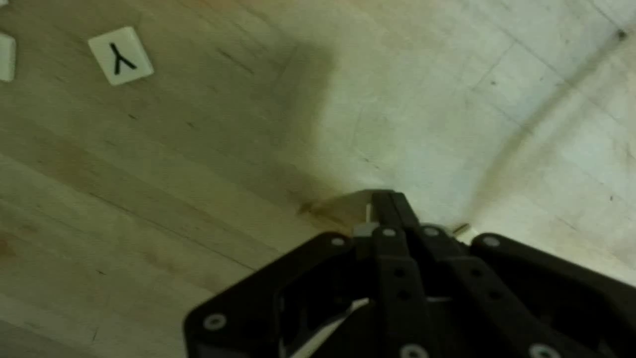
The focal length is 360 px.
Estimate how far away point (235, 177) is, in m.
0.17
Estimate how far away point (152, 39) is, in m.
0.14
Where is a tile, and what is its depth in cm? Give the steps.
Pixel: (116, 46)
Edges: (100, 66), (142, 46)
Size in the image = sqrt((142 - 100)**2 + (66 - 46)**2) = 47 px
Actual size ~ 1.9 cm
Distance = focal length * actual size / size in the image = 360 * 1.9 / 47 = 14.6 cm
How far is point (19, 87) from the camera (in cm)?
15.5
